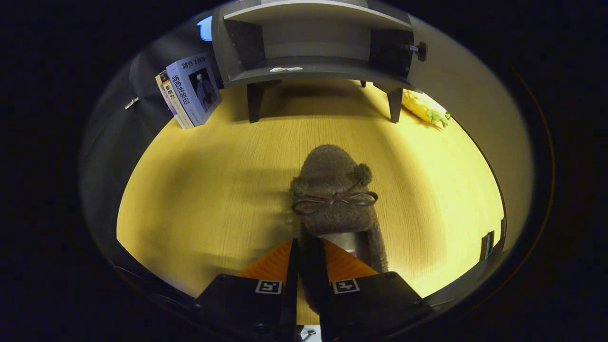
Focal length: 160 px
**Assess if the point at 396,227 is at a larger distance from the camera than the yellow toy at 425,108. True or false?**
False.

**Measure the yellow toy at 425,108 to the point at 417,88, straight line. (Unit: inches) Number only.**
5.8

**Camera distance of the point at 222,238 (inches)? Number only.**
6.7

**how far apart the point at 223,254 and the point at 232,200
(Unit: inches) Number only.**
3.6

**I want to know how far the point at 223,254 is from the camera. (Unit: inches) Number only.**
6.2

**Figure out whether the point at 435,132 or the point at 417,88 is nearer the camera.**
point at 417,88

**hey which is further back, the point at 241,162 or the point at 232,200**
point at 241,162

